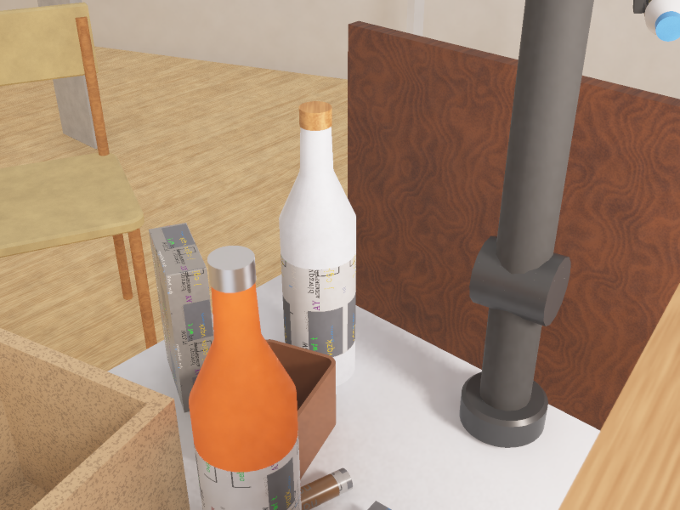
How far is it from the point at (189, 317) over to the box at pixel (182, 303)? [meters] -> 0.018 metres.
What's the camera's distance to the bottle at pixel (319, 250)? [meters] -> 0.772 metres.
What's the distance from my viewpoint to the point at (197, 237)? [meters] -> 2.687 metres.
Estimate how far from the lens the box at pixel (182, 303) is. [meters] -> 0.765 metres.
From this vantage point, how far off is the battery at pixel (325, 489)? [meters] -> 0.720 metres.
